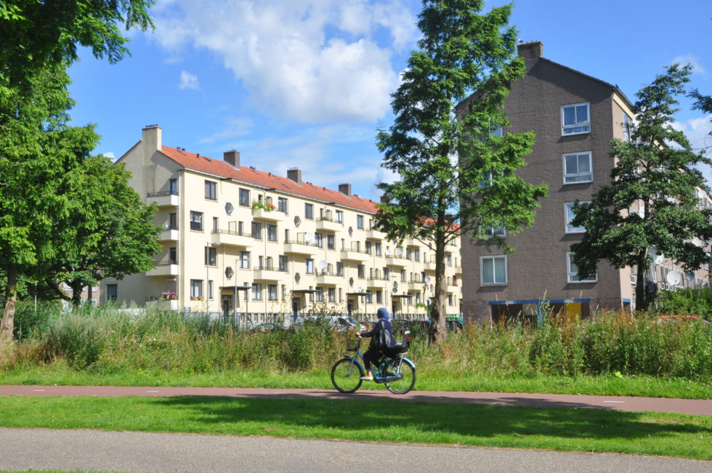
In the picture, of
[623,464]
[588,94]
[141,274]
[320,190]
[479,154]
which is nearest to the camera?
[623,464]

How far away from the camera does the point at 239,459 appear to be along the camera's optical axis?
307 inches

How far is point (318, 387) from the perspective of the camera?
15.2 meters

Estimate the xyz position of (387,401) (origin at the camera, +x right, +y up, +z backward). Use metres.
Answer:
(0.54, -2.83, -12.64)

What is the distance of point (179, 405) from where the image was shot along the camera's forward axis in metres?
12.2

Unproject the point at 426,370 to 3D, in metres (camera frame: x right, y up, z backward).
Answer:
(1.62, -3.05, -16.78)

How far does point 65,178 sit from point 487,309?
83.2ft

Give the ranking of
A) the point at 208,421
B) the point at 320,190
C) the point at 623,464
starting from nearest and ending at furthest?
the point at 623,464 → the point at 208,421 → the point at 320,190

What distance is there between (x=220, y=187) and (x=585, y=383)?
5039 centimetres

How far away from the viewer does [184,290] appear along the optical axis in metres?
56.9

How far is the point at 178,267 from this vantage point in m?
57.2

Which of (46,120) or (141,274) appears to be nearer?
(46,120)

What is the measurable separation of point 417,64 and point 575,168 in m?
19.6

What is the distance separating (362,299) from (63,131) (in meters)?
55.6

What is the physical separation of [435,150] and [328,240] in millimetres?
51756

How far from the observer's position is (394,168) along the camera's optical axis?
82.5ft

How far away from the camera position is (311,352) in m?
18.2

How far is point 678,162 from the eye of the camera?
1227 inches

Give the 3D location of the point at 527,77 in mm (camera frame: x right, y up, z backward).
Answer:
(9905, 9211, -42594)

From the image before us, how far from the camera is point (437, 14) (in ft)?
80.1

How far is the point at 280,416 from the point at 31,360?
40.6 feet

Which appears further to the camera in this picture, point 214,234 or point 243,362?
point 214,234

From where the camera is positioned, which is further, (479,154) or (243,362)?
(479,154)
